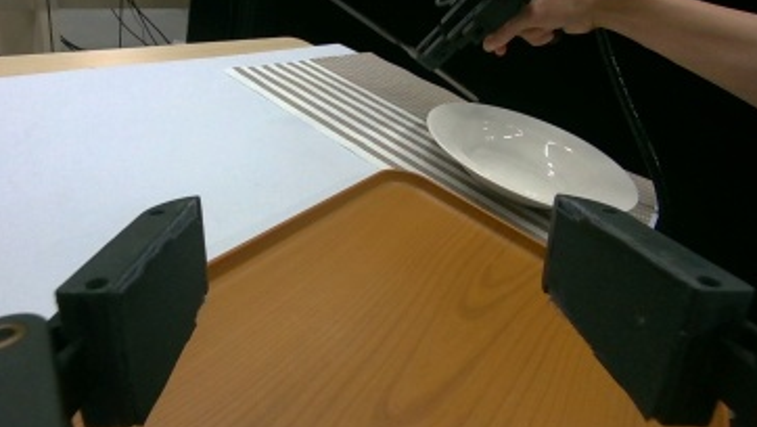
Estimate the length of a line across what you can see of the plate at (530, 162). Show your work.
Actual size: about 20.6 cm
Opposite edges: (430, 117), (633, 207)
Size in pixels = sqrt((633 - 430)^2 + (207 - 117)^2) = 222 px
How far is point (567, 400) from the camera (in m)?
0.249
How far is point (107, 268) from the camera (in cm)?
6.8
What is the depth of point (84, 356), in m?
0.064
